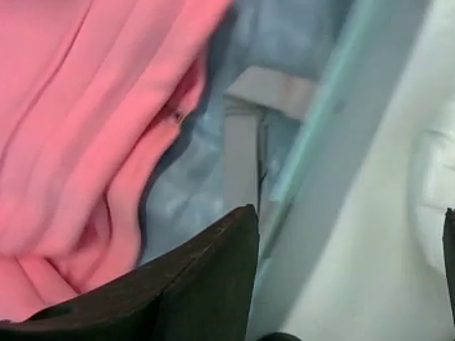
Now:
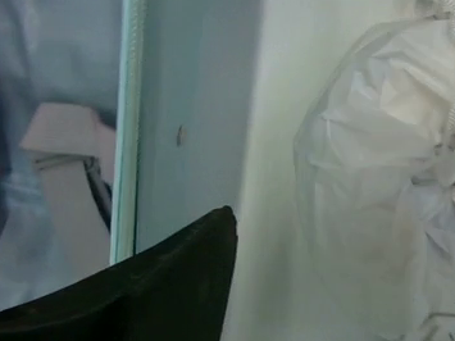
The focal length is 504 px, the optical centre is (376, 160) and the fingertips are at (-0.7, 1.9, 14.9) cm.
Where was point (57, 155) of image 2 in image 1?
[246, 105]
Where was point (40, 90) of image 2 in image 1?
[254, 56]
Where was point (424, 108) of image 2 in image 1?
out of view
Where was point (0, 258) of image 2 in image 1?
[175, 172]
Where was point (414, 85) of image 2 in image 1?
out of view
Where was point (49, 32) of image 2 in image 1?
[275, 20]
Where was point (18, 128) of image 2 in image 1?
[225, 81]
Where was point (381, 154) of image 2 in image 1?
out of view
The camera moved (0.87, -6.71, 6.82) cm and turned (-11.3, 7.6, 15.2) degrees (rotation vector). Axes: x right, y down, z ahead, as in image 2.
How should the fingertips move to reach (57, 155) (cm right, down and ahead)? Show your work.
Same point in image 1: (246, 105)
Lens distortion: small
With the camera's turn undone = (246, 105) rotated by (11.3, -7.6, -15.2) degrees = (141, 46)
Disparity in y = 46 - 155 = -109 px
Pixels from centre = 46 - 160 = -114 px
Depth = (focal length * move down - pixels from centre * move ahead) / disparity = (504 * (-6.71) - (-114) * 6.82) / (-109) = (-3381.84 - (-777.48)) / (-109) = -2604.36 / (-109) = 23.9 cm
Right of the camera ~ -15.3 cm
Down from the camera ~ -0.2 cm
Offset = (right, down, depth) - fingertips = (-15.3, -0.2, 23.9) - (-0.7, 1.9, 14.9) = (-14.6, -2.1, 9.0) cm
Would closing now pinch that exact spot? no
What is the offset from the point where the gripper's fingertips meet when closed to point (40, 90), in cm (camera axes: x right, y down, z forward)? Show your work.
Same point in image 1: (254, 56)
Lens distortion: small
With the camera's turn undone = (254, 56) rotated by (11.3, -7.6, -15.2) degrees = (132, -10)
Disparity in y = -10 - 90 = -100 px
Pixels from centre = -10 - 160 = -170 px
Depth = (focal length * move down - pixels from centre * move ahead) / disparity = (504 * (-6.71) - (-170) * 6.82) / (-100) = (-3381.84 - (-1159.4)) / (-100) = -2222.44 / (-100) = 22.2 cm
Right of the camera ~ -15.0 cm
Down from the camera ~ -3.1 cm
Offset = (right, down, depth) - fingertips = (-15.0, -3.1, 22.2) - (-0.7, 1.9, 14.9) = (-14.3, -5.0, 7.3) cm
Would closing now pinch that exact spot? no
